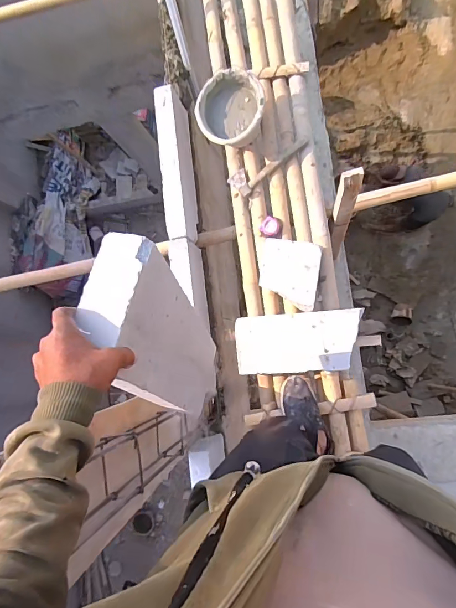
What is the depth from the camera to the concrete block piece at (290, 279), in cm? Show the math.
Edges: (299, 241), (299, 311)
Real size parallel to the image plane ≈ 25.0 cm
Size in pixels = 311 − 241 = 70 px
Focal length ≈ 380 px
Distance from the camera = focal length × real size ÷ size in pixels = 380 × 25.0 ÷ 70 = 135.7 cm
